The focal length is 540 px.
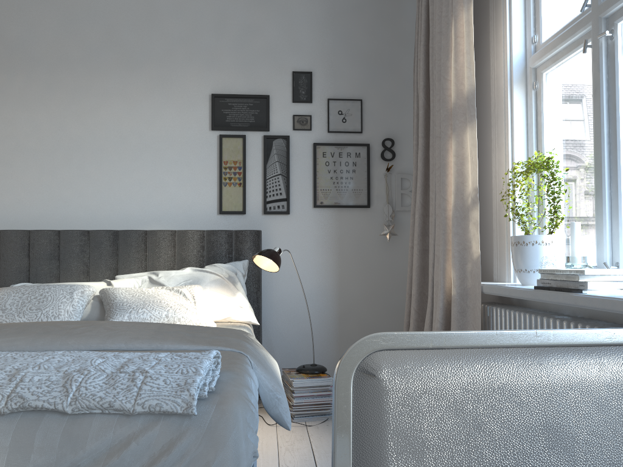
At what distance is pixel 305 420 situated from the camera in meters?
2.89

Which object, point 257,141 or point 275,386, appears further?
point 257,141

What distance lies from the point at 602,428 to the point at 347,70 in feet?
10.9

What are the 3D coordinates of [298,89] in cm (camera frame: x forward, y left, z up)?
(346, 8, 99)

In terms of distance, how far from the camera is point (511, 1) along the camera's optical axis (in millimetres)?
2546

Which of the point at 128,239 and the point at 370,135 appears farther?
the point at 370,135

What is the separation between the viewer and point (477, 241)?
2.43 meters

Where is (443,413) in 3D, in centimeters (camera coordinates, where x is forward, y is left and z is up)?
(44, -11, -14)

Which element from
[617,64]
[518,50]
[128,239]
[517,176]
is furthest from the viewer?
[128,239]

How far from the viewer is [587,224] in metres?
2.16

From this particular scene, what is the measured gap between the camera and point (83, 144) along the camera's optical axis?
3339 mm

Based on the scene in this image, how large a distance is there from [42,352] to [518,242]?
70.7 inches

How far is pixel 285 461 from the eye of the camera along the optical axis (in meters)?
2.31

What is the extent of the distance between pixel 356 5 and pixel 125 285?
2285mm

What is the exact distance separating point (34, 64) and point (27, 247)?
115 cm

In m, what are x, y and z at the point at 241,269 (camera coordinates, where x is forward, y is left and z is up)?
(3.15, 0.41, -0.15)

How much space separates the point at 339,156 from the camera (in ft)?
11.4

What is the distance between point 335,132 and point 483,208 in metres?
1.11

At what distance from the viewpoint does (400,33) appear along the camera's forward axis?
3544mm

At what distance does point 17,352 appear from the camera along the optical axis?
1.47m

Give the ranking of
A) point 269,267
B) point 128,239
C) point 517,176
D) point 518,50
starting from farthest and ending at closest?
point 128,239 > point 269,267 > point 518,50 > point 517,176

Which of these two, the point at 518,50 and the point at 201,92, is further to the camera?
the point at 201,92

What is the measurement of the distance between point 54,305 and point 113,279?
68cm
